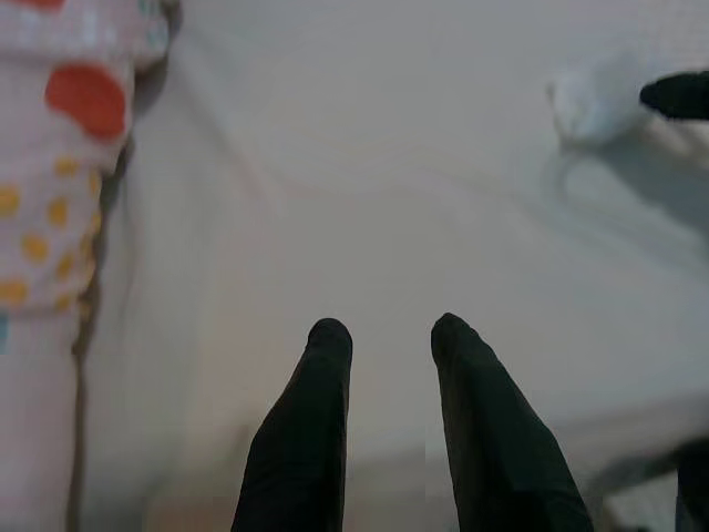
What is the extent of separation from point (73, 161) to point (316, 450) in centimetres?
24.0

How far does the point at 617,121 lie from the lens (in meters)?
0.32

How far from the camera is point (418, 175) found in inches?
12.24

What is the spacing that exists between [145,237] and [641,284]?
0.31 meters

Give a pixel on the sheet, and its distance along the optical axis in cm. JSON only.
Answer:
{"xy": [388, 166], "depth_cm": 31.6}

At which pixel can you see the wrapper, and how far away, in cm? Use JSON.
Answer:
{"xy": [592, 100], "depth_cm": 33.5}

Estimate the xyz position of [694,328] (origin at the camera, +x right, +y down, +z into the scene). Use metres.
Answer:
(0.188, 0.036, 0.251)

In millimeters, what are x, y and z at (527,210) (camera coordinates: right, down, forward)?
(110, -35, 293)

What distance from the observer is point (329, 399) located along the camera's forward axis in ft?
0.23

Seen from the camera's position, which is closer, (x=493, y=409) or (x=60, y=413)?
(x=493, y=409)

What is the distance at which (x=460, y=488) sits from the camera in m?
0.07

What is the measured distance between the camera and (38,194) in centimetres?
21.2

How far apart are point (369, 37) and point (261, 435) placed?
39.4 cm

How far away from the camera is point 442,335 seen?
101mm

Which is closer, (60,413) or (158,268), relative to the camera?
(60,413)

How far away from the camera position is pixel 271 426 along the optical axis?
67mm

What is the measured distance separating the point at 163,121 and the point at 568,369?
32.9cm

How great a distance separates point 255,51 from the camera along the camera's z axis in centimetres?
38.8

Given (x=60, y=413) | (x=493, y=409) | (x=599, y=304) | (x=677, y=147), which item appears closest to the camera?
(x=493, y=409)
